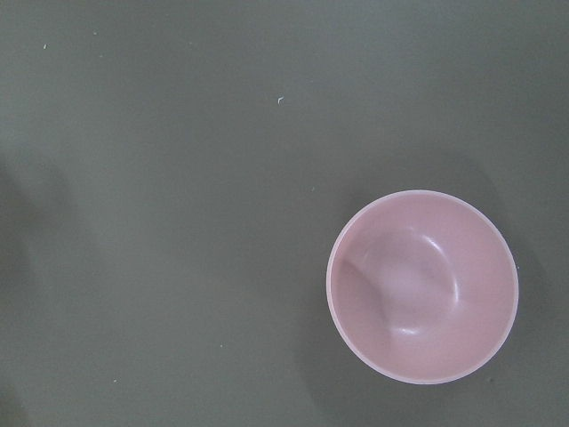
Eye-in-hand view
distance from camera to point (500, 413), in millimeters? The depth is 331 mm.
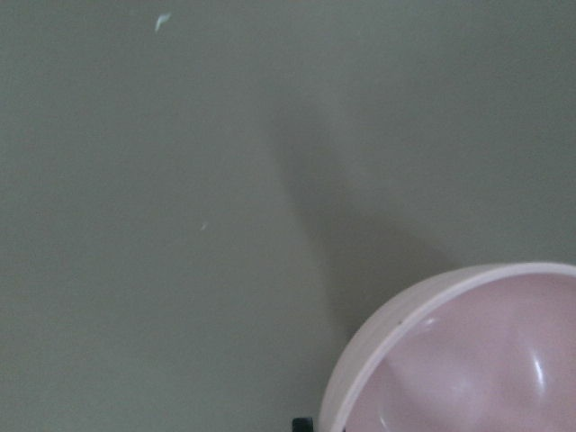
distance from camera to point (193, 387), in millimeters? The depth is 182 mm.
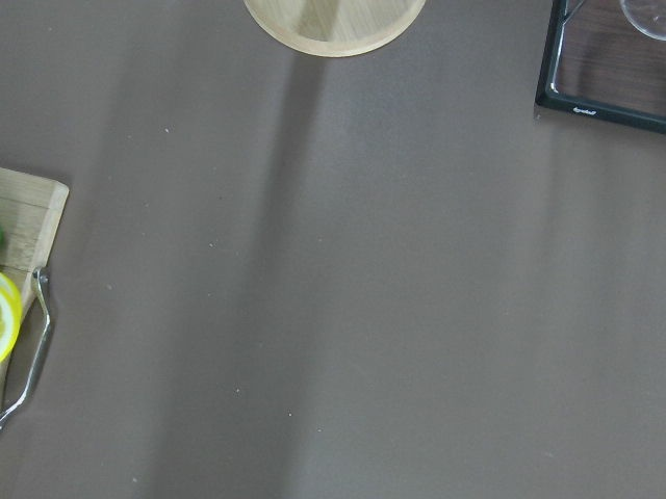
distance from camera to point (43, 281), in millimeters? The depth is 325 mm.
